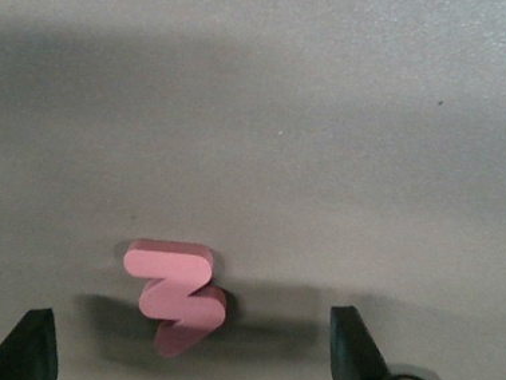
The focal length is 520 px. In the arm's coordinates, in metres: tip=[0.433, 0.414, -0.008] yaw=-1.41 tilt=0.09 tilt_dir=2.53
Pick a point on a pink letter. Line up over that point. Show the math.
Pink letter: at (178, 268)
Spot straight below the gripper: (193, 319)
Error right in the image ~ -0.003 m
Error up in the image ~ 0.022 m
Image right, in the arm's axes = (cos(yaw), sin(yaw)) = (cos(-1.41), sin(-1.41)) = (0.160, -0.987)
Image up, in the arm's axes = (-sin(yaw), cos(yaw)) = (0.987, 0.160)
Move = error right * image right + error up * image up = -0.003 * (0.160, -0.987) + 0.022 * (0.987, 0.160) = (0.021, 0.006) m
Target = tip + move = (0.433, 0.414) + (0.021, 0.006) = (0.454, 0.420) m
Distance to move = sqrt(0.021**2 + 0.006**2) = 0.022 m
Lined up already (within 0.02 m)? 0.022 >= 0.02, so no
